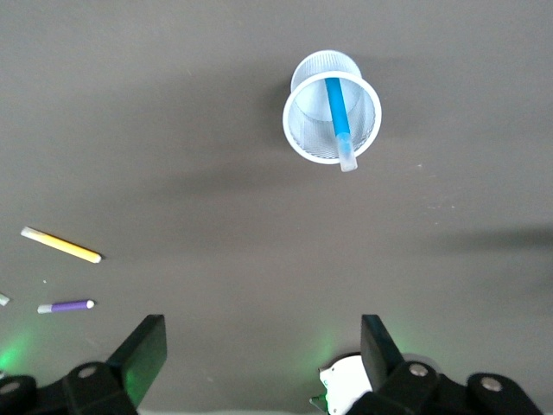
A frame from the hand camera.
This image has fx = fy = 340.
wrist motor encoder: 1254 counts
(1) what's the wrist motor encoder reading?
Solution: The wrist motor encoder reads 1254 counts.
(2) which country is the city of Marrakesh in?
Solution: Marrakesh is in Morocco.
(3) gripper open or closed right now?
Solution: The gripper is open.
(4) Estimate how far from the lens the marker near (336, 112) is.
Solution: About 33.6 cm
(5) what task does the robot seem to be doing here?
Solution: Putting markers in a cup
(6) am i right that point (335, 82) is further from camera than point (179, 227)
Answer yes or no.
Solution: No
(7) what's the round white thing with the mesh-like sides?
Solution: It's a cup or small bin used as a holder.
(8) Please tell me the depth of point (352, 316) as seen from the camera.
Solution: About 62.6 cm
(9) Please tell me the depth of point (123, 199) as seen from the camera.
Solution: About 51.6 cm
